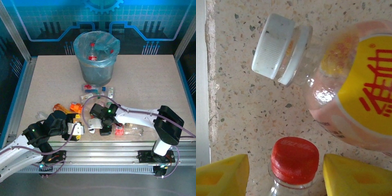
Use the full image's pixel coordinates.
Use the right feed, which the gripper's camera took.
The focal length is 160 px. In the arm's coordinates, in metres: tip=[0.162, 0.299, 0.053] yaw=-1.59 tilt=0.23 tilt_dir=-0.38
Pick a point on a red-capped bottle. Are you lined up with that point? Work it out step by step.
Red-capped bottle: pixel (294, 160)
Going straight down, the gripper lands at: (285, 161)
Offset right in the picture ≈ 0.005 m
Offset up in the picture ≈ 0.002 m
Picture right, in the arm's axes = (cos(yaw), sin(yaw)) = (cos(-1.59), sin(-1.59)) = (-0.019, -1.000)
Picture up, in the arm's axes = (-sin(yaw), cos(yaw)) = (1.000, -0.019)
Move = offset right * picture right + offset up * picture up = 0.005 * (-0.019, -1.000) + 0.002 * (1.000, -0.019) = (0.002, -0.005) m
New position = tip + move = (0.162, 0.299) + (0.002, -0.005) = (0.164, 0.294) m
Distance to move = sqrt(0.002^2 + (-0.005)^2) = 0.005 m
Lined up (within 0.02 m)? 0.005 < 0.02, so yes
